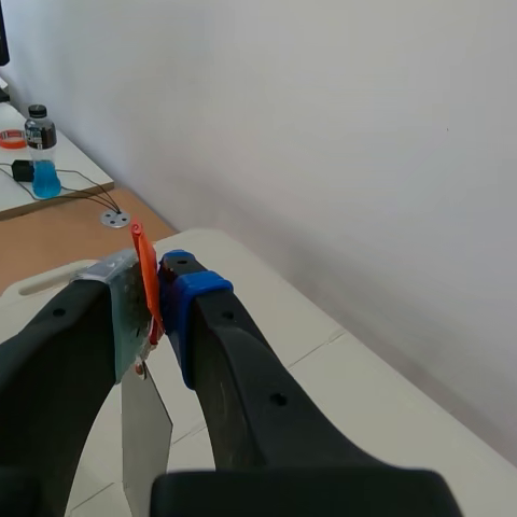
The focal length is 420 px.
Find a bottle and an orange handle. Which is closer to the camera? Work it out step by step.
Bottle: pixel (42, 163), depth: about 104.3 cm
Orange handle: pixel (150, 276), depth: about 11.9 cm
Comparison: 11.9 < 104.3
Closer to the camera: orange handle
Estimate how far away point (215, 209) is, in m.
0.891
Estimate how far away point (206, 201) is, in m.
0.909
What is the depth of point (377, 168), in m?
0.580
